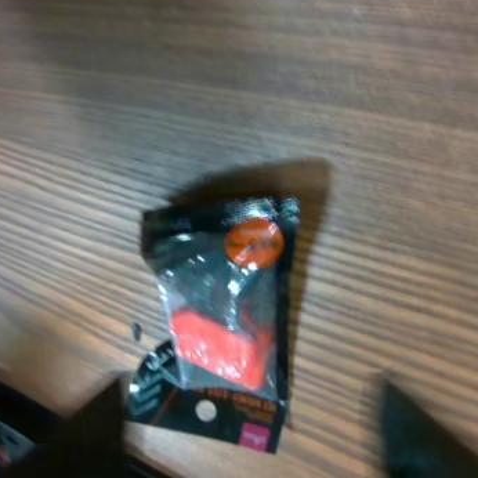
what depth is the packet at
163 millimeters from the camera.
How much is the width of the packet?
Probably around 52 millimeters.
